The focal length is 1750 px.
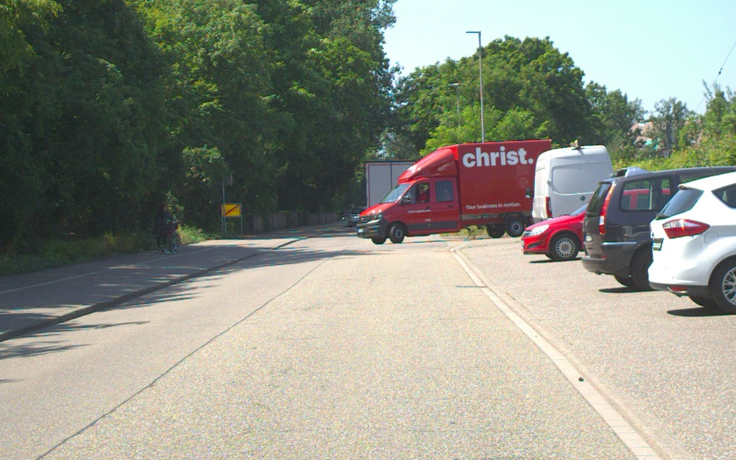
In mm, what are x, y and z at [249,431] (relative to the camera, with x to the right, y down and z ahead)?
(-763, 1289, 11345)

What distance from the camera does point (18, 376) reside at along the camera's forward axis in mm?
16266

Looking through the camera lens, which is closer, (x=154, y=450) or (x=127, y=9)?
(x=154, y=450)

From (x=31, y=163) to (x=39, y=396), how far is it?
33.4 m

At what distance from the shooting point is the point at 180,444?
10799 millimetres

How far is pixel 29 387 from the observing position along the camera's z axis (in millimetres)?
15040

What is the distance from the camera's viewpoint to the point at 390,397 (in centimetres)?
1306

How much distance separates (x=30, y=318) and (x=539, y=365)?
11581mm

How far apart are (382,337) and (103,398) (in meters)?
5.35

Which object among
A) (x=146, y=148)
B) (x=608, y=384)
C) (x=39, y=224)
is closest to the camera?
(x=608, y=384)

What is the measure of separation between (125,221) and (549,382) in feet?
170

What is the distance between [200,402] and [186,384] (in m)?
1.41

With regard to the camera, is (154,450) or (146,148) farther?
(146,148)

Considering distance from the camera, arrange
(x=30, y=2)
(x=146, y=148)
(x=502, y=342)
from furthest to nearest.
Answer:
(x=146, y=148), (x=30, y=2), (x=502, y=342)

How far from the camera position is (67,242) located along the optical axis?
49024 mm

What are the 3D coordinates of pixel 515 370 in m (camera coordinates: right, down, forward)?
(1.25, 1.18, 14.86)

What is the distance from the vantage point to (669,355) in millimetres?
15274

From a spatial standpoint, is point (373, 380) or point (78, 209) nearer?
point (373, 380)

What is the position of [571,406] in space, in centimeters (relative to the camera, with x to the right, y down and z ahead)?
(143, 123, 1229)

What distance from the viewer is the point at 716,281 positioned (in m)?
19.3

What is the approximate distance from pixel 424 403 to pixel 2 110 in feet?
108

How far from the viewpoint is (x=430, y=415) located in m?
11.8

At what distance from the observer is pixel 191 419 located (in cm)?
1198
